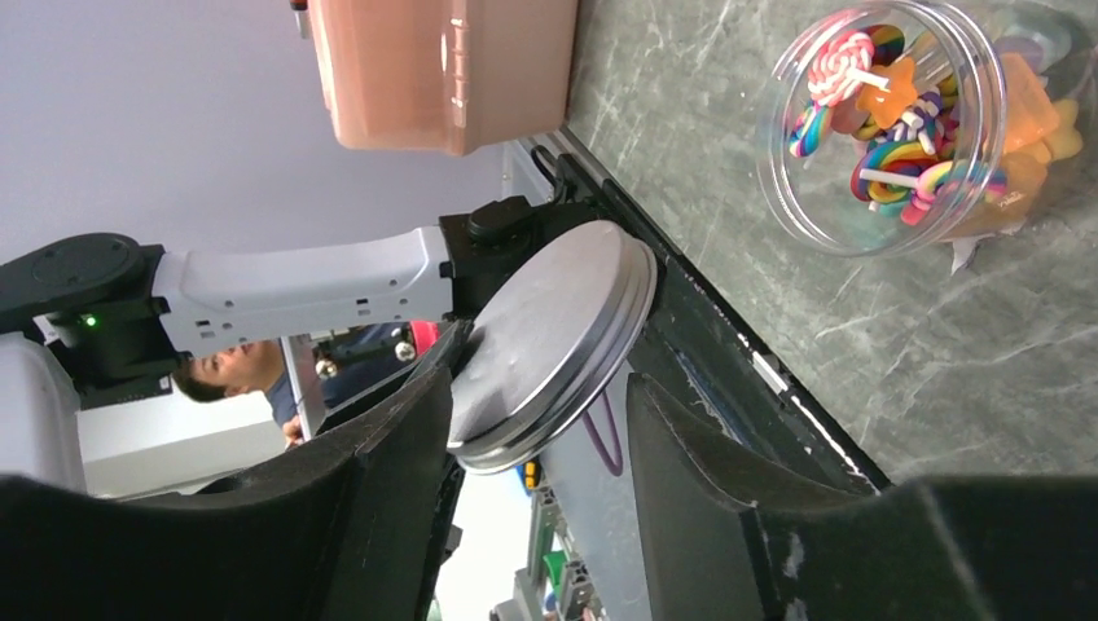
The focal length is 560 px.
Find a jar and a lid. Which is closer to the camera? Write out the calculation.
Jar: at (962, 158), depth: about 16.6 cm
Lid: at (562, 317), depth: about 14.6 cm
Compare the depths: 14.6 < 16.6
Closer to the camera: lid
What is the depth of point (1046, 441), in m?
0.199
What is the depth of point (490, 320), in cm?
18.7
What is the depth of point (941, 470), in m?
0.240
